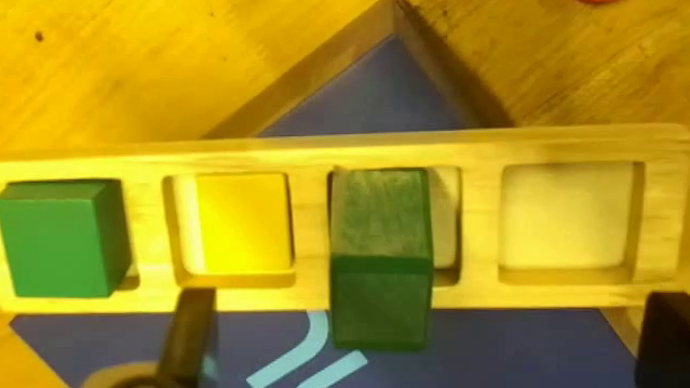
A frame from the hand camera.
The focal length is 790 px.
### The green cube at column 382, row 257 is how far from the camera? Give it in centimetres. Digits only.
20.1

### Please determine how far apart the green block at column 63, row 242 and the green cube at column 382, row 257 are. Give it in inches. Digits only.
3.6

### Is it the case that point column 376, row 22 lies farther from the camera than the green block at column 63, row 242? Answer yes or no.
yes

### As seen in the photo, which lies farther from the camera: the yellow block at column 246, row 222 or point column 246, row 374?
point column 246, row 374

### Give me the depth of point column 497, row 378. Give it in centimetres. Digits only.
27.1

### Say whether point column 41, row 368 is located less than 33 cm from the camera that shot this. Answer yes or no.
no

